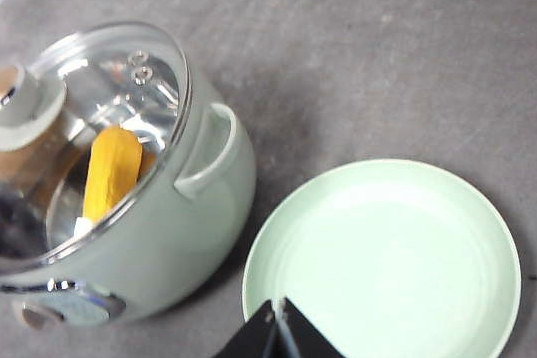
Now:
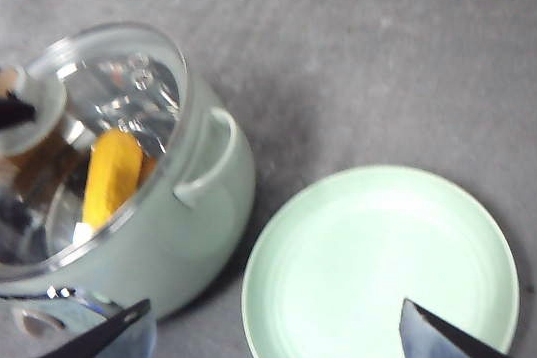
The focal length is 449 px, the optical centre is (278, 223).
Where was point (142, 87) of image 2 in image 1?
[141, 83]
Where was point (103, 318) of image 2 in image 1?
[103, 310]
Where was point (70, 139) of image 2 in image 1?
[70, 136]
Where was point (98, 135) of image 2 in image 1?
[98, 132]
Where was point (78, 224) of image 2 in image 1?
[78, 219]
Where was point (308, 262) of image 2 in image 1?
[309, 256]
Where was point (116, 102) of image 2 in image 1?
[117, 99]
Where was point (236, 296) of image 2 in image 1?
[236, 288]
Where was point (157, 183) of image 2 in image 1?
[156, 176]
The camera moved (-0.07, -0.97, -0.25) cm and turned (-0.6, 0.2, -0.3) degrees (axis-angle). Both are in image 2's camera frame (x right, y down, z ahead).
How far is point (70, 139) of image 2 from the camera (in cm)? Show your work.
Match in image 1: (70, 136)
Lens distortion: small
Without the rotation = (70, 136) rotated by (0.6, -0.2, 0.3) degrees = (68, 130)
Disparity in y = 130 - 139 = -9 px, too small to triangulate
Depth by eye ≈ 46.6 cm
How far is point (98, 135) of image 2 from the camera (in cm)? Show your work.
Match in image 1: (98, 132)
Lens distortion: small
Without the rotation = (98, 132) rotated by (0.6, -0.2, 0.3) degrees = (96, 126)
Disparity in y = 126 - 135 = -9 px, too small to triangulate
Depth by eye ≈ 47.5 cm
